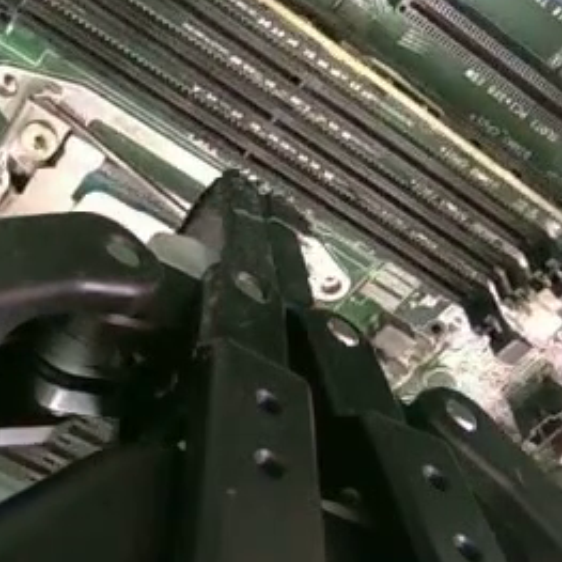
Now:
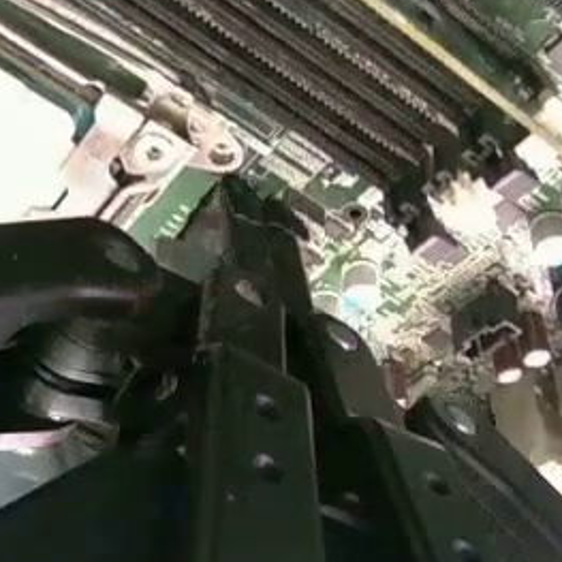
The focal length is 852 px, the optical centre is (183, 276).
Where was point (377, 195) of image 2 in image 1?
[455, 312]
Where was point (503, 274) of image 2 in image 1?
[554, 372]
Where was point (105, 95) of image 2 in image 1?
hidden
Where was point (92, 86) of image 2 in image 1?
hidden
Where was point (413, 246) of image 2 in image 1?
[497, 350]
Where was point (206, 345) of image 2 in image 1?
on the gripper
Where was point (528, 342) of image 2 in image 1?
out of view
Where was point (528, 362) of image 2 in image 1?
out of view
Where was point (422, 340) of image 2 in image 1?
hidden
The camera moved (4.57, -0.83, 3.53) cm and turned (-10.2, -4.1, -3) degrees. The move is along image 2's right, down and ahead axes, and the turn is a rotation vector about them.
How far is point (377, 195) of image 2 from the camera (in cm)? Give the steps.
In image 1: (455, 312)
Lens distortion: small
Without the rotation = (455, 312) rotated by (10.2, 4.1, 3) degrees = (528, 175)
Parallax in x = 528 - 377 = 151 px
Pixels from centre = 528 - 183 = 345 px
Depth = (focal length * move right - pixels from centre * move ahead) / parallax = (852 * 4.57 - 345 * 3.53) / 151 = (3893.64 - 1217.85) / 151 = 2675.79 / 151 = 17.7 cm
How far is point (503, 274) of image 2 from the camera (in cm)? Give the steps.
In image 1: (554, 372)
Lens distortion: small
Without the rotation = (554, 372) rotated by (10.2, 4.1, 3) degrees = (625, 242)
Parallax in x = 625 - 503 = 122 px
Pixels from centre = 625 - 183 = 442 px
Depth = (focal length * move right - pixels from centre * move ahead) / parallax = (852 * 4.57 - 442 * 3.53) / 122 = (3893.64 - 1560.26) / 122 = 2333.38 / 122 = 19.1 cm
